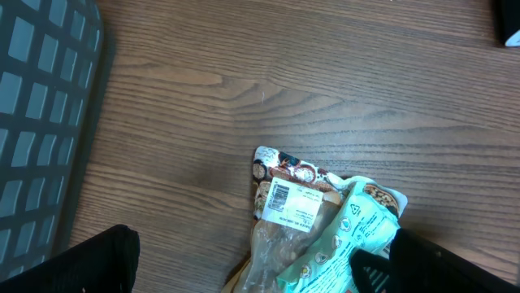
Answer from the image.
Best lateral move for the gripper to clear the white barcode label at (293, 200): left.
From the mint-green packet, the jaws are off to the left as seen in the photo.
